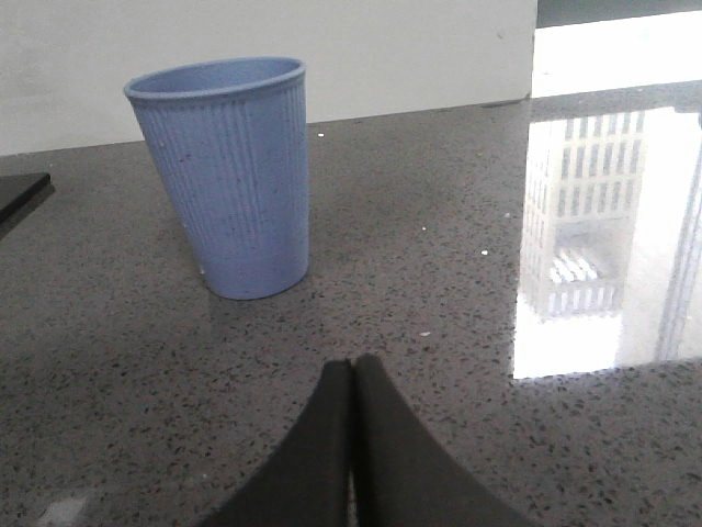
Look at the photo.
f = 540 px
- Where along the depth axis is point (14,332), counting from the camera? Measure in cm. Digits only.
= 26.7
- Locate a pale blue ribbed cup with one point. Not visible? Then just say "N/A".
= (225,176)
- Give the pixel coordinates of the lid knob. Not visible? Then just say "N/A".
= N/A
